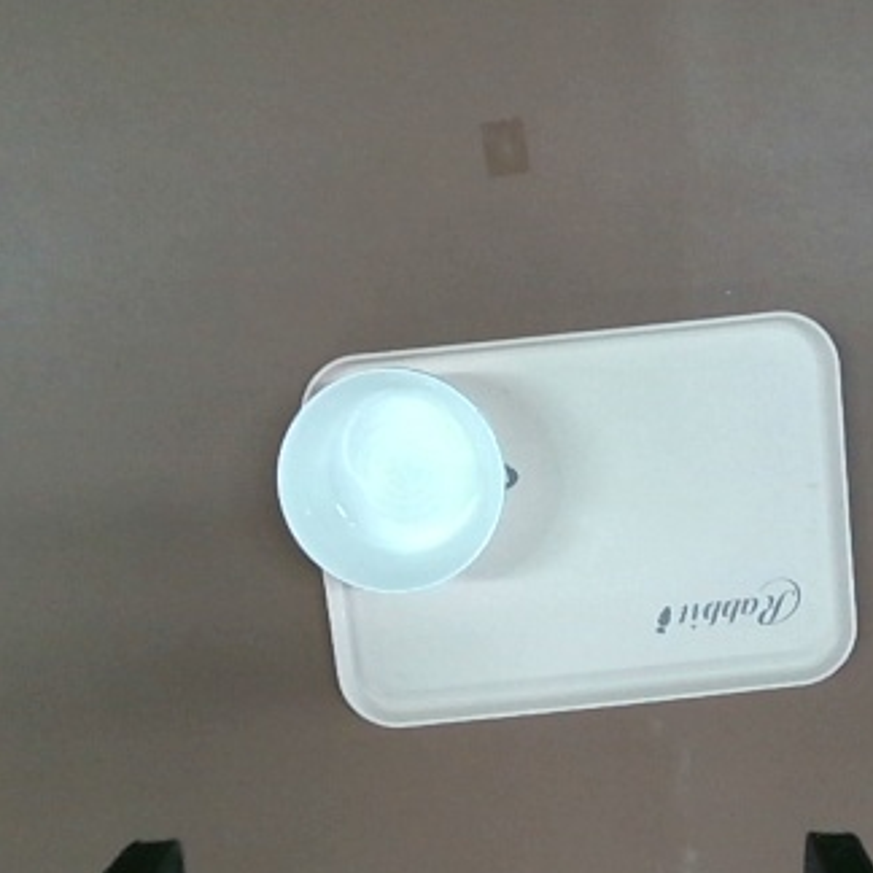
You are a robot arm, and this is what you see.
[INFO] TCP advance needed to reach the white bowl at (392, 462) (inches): 17
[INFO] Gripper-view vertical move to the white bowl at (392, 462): up
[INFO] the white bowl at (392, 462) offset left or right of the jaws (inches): 3 left
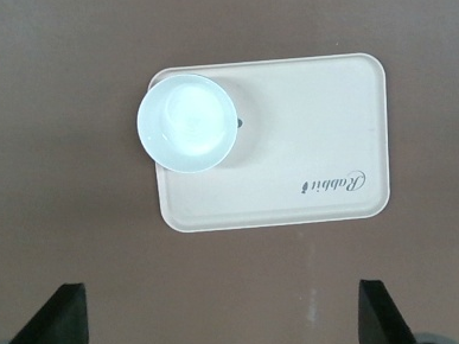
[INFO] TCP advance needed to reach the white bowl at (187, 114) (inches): 17
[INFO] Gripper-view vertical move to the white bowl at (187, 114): up
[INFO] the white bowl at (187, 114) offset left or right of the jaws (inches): 3 left
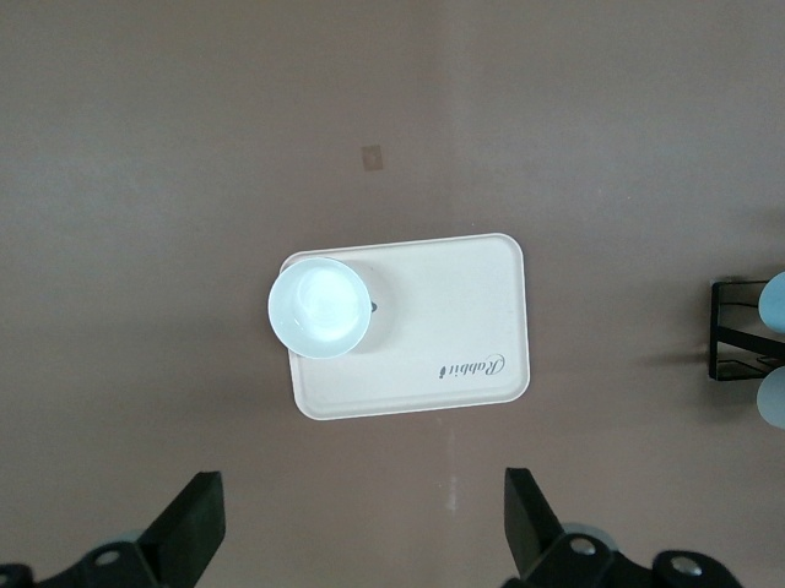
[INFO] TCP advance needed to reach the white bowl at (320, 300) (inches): 17
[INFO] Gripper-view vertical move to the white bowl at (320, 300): up
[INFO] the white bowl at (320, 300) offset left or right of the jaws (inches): 3 left
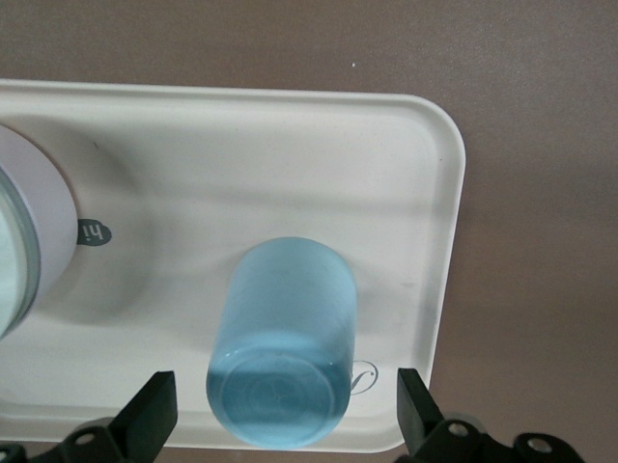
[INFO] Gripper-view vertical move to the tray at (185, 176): up
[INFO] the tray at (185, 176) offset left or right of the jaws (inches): 2 left
